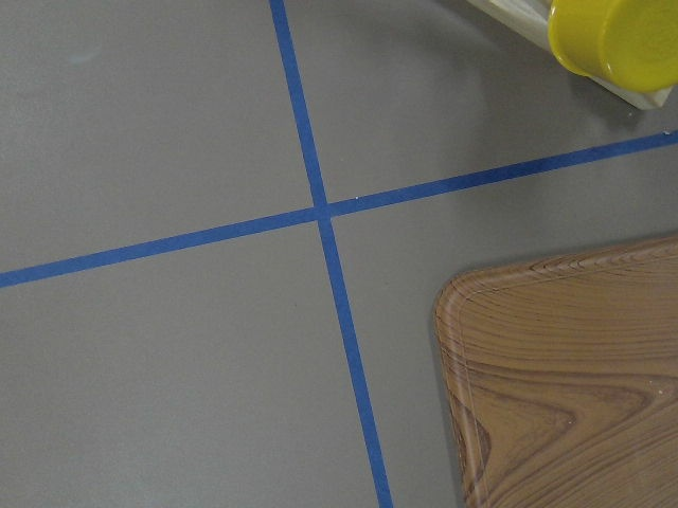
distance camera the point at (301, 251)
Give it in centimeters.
35.6cm

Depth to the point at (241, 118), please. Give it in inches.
13.8in

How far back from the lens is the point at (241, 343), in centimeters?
35.7cm

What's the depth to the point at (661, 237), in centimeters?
36.3cm

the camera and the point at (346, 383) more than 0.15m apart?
yes

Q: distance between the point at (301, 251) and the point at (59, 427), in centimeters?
21.5cm

